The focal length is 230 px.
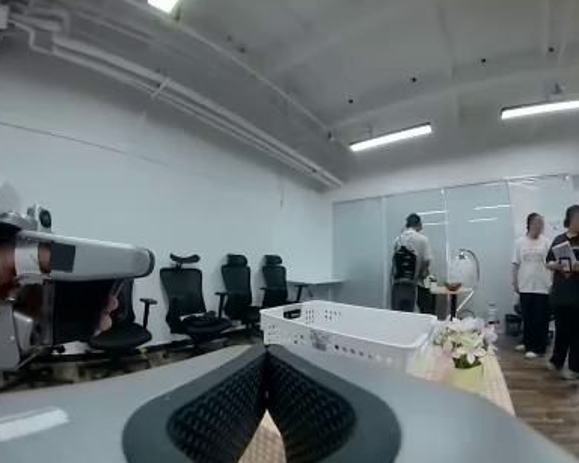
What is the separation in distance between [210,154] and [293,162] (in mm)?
1350

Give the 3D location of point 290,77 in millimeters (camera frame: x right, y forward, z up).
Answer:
(47, 3040, 2320)

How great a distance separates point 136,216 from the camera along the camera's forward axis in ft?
6.78

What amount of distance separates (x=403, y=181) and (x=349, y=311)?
13.283 feet

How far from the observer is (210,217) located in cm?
278.0

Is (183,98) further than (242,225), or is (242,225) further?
(242,225)

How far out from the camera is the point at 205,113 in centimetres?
231.8

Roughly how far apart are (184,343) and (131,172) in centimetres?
199.8

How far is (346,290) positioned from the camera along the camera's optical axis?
14.553 feet

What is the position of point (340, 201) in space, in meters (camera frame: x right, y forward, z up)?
(1.070, 4.743, 0.632)

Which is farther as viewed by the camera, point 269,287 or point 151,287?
point 269,287

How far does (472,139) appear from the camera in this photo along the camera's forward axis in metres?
3.21

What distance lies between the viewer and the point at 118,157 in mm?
1917

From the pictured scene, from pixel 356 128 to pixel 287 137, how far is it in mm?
1378

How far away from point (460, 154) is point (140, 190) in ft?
15.66

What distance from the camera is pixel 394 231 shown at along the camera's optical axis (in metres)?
3.99

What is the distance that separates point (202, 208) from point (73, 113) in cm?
180.9

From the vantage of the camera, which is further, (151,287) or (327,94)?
(327,94)

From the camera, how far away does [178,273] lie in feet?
7.54

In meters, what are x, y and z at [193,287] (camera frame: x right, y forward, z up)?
(-1.058, 2.358, -0.629)

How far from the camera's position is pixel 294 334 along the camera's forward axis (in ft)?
1.46
